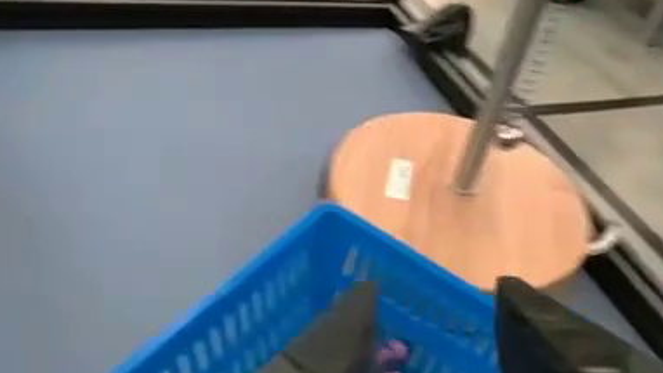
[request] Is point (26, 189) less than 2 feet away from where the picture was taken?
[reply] yes
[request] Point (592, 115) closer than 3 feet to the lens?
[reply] no
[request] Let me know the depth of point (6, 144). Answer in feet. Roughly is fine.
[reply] Roughly 1 foot from the viewpoint.
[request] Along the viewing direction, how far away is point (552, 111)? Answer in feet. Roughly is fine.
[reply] I'd estimate 7 feet.
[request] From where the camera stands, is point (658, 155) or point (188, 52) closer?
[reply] Point (188, 52) sits closer.
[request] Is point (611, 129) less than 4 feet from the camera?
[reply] no
